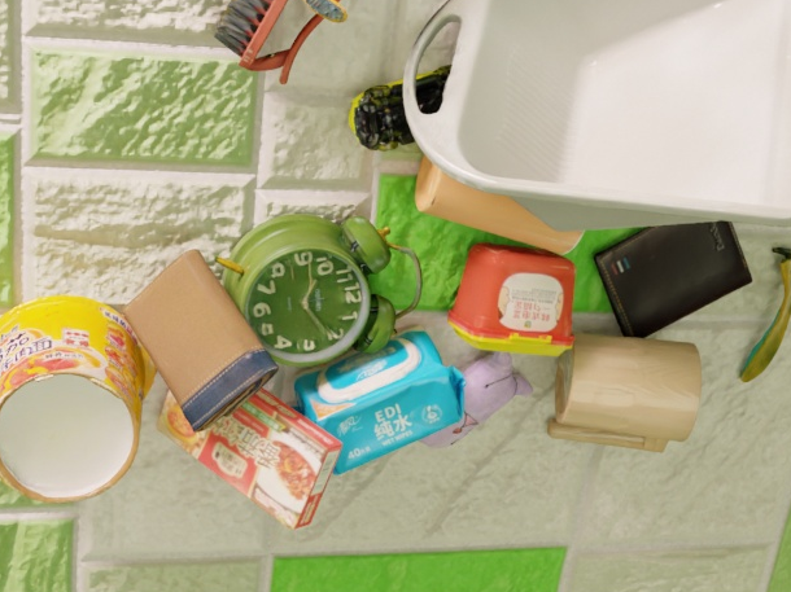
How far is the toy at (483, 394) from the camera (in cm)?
100.9
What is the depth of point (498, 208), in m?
0.882
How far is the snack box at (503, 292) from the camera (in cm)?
95.6
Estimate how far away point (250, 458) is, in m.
0.912
